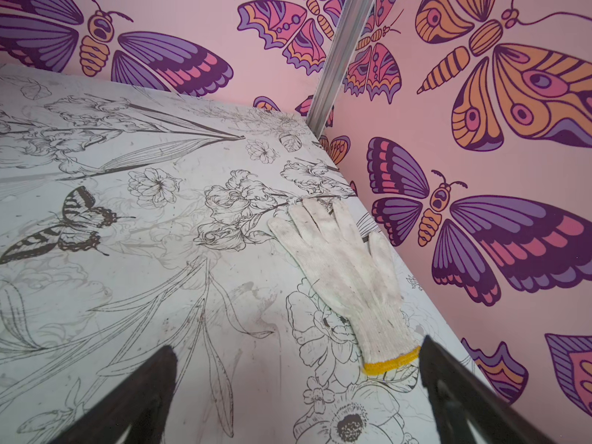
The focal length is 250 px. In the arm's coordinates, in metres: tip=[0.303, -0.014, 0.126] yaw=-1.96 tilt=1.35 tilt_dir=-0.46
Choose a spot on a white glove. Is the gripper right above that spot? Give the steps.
White glove: at (342, 262)
Going straight down, the gripper lands at: (249, 437)
Gap right in the picture: about 0.085 m
Gap up in the picture: about 0.158 m
Picture right, in the arm's axes = (cos(yaw), sin(yaw)) = (cos(-1.96), sin(-1.96)) = (-0.379, -0.925)
Picture up, in the arm's axes = (-sin(yaw), cos(yaw)) = (0.925, -0.379)
Move = gap right * picture right + gap up * picture up = 0.085 * (-0.379, -0.925) + 0.158 * (0.925, -0.379) = (0.114, -0.139) m
Target = tip + move = (0.303, -0.014) + (0.114, -0.139) = (0.417, -0.153) m
Distance to move = sqrt(0.114^2 + (-0.139)^2) = 0.180 m
Lined up (within 0.02 m)? 0.180 >= 0.02, so no
